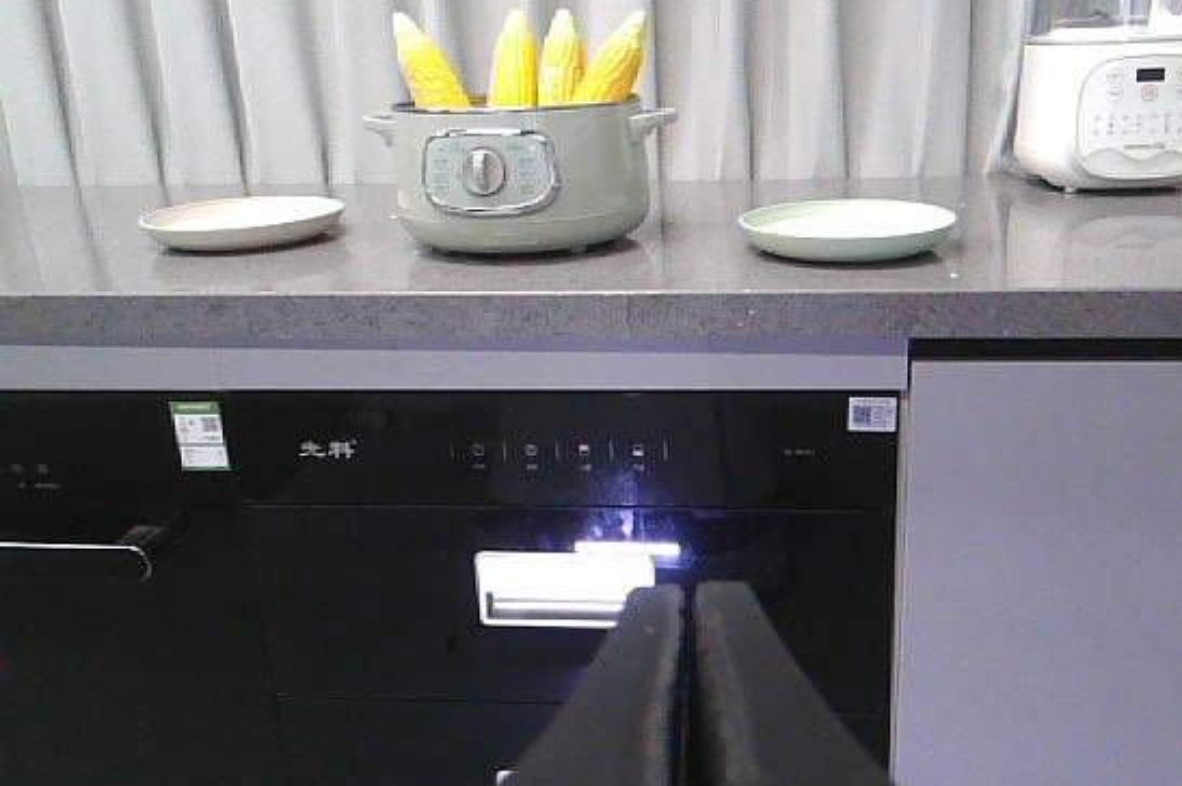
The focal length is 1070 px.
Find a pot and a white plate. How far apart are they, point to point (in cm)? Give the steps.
Pot: pixel (506, 180), depth ≈ 100.4 cm
White plate: pixel (852, 240), depth ≈ 95.3 cm
Gap in the image plane ≈ 32.2 cm
Depth gap = 100.4 - 95.3 = 5.1 cm
Straight-line distance = √(gap in the image plane² + depth gap²) = √(32.2² + 5.1²) = 32.6 cm
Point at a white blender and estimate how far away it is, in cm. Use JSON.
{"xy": [1120, 52], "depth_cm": 123.2}
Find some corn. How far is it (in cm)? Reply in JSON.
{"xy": [435, 85], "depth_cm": 118.8}
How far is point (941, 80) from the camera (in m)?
1.471
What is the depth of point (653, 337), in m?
0.909
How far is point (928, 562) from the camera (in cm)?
95.4
